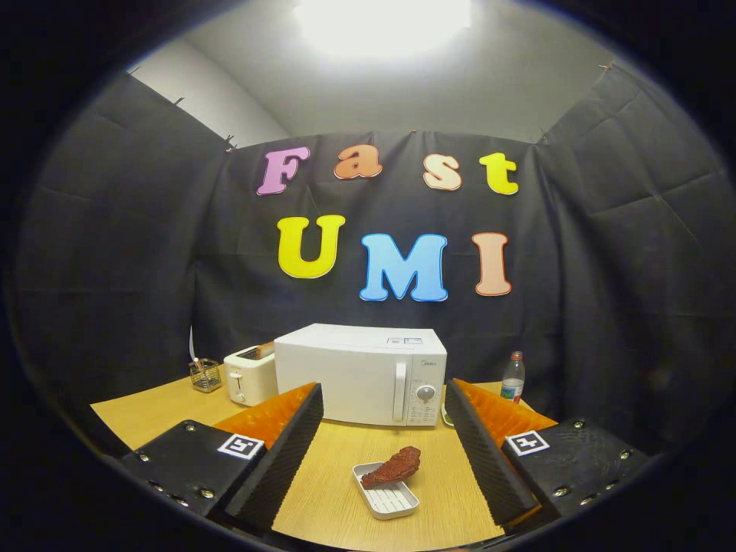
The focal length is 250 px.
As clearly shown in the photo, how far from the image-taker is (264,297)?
1.031 m

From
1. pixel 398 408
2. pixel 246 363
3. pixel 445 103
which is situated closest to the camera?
pixel 398 408

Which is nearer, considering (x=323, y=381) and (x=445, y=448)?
(x=445, y=448)

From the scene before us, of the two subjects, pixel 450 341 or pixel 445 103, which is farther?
pixel 445 103

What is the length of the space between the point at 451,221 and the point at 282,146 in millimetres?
1034

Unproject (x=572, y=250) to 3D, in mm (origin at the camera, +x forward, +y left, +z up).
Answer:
(766, -820, 132)

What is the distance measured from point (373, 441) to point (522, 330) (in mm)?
767

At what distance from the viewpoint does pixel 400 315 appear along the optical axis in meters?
0.943

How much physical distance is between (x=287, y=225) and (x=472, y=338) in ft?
3.143

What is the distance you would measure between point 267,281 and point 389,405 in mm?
794

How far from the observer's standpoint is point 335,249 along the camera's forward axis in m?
1.024

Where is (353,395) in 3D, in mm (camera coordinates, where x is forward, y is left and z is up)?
(509, 38, -308)

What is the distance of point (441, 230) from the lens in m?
0.983

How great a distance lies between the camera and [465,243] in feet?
3.150

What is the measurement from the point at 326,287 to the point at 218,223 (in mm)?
721

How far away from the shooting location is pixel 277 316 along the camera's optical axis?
101.0 cm

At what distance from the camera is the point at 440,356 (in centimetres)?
47.9

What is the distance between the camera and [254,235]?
42.88 inches

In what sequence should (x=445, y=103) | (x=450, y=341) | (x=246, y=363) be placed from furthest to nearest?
(x=445, y=103), (x=450, y=341), (x=246, y=363)

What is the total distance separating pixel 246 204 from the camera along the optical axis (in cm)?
113.0

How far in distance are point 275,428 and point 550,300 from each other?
3.562 feet

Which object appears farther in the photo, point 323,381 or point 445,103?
point 445,103

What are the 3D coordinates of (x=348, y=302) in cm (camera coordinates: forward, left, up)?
(97.9, 7.7, -11.8)
